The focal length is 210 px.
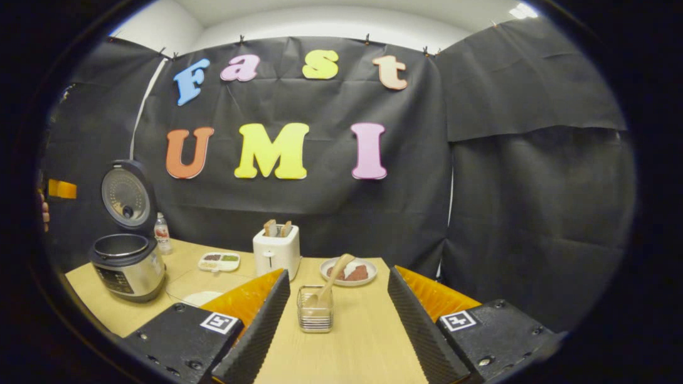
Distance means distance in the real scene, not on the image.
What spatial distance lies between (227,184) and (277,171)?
0.861ft

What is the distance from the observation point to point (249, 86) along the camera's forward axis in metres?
0.839

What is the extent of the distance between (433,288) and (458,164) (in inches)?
39.74

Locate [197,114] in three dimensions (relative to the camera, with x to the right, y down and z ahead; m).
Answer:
(-0.755, -0.469, 0.786)

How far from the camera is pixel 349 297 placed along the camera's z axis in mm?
523

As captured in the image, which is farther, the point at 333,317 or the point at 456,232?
the point at 456,232

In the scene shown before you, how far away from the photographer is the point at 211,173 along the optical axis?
2.726 ft

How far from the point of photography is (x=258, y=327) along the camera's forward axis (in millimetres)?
69

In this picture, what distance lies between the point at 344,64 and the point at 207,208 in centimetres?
114.6

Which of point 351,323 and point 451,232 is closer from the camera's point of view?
point 351,323

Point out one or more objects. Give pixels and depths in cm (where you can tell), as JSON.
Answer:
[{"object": "wooden spoon", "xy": [330, 281]}, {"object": "chopstick holder", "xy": [314, 316], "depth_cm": 37.5}]

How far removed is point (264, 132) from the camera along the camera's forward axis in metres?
0.880

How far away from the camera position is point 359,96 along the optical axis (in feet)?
3.031

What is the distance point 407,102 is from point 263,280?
108.5cm

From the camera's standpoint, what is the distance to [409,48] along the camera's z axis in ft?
3.132

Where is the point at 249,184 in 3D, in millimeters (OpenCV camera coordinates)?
(-434, -39, 883)

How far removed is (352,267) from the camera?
71.9 centimetres
